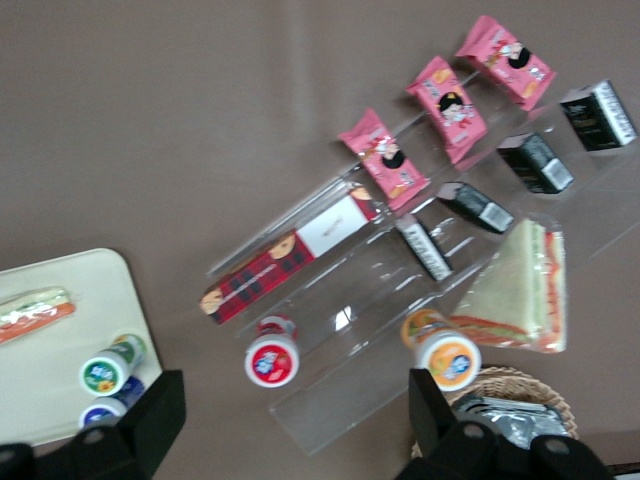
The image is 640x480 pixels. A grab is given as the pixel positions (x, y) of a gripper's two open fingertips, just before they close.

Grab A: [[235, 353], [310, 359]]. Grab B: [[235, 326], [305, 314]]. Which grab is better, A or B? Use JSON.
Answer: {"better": "A", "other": "slips"}

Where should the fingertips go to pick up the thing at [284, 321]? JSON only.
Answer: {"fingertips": [[239, 346], [307, 355]]}

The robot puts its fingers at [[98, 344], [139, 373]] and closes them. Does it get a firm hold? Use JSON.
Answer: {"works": true}

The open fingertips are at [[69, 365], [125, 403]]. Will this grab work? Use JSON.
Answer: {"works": false, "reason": "slips"}

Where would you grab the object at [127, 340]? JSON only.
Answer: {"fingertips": [[91, 347], [133, 383]]}

